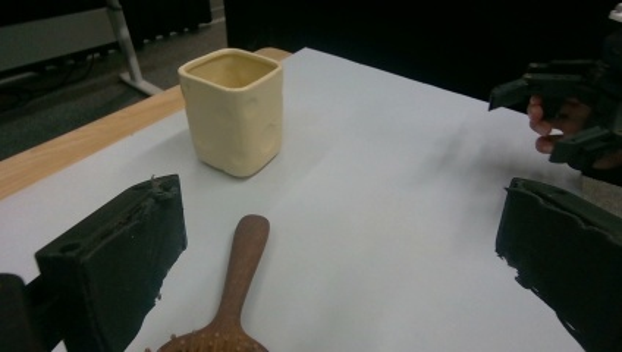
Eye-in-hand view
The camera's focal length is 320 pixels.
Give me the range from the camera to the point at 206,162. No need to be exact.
36 cm.

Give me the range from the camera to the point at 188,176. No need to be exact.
35 cm.

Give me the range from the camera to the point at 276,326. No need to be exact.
24 cm.

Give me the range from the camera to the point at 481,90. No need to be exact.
63 cm.

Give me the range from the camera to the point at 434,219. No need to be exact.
33 cm.

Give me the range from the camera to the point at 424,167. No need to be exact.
39 cm.

